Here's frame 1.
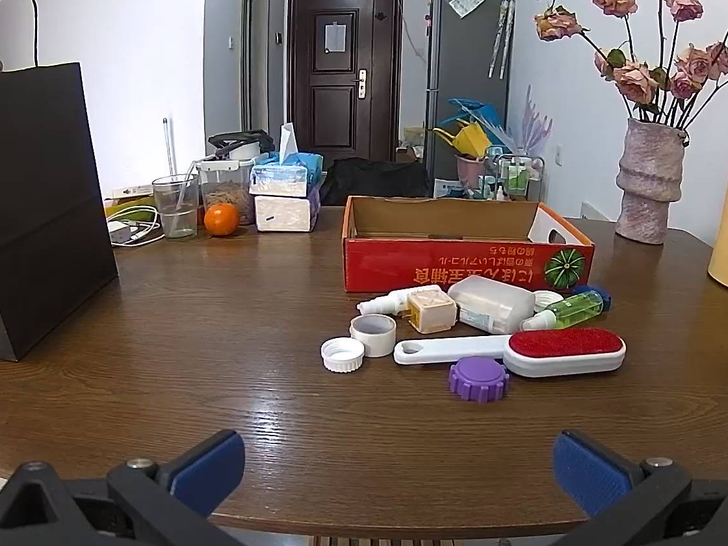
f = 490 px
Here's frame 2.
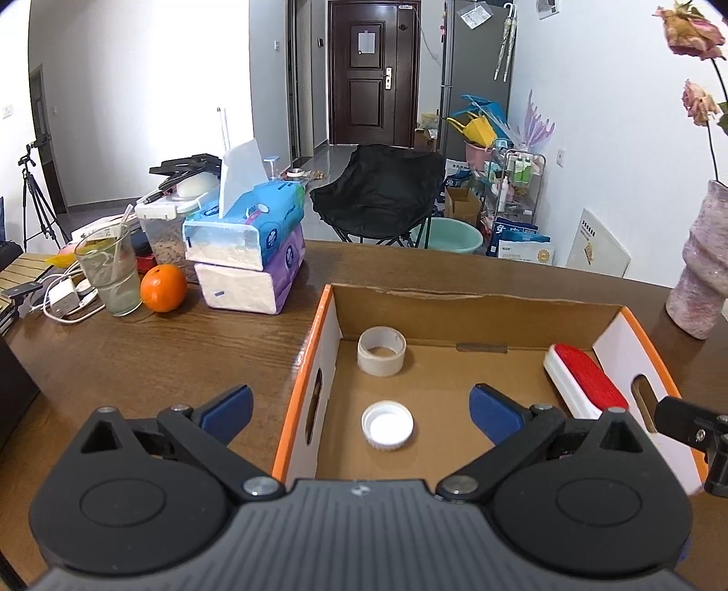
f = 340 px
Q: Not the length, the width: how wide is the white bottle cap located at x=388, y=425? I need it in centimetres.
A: 4.2 cm
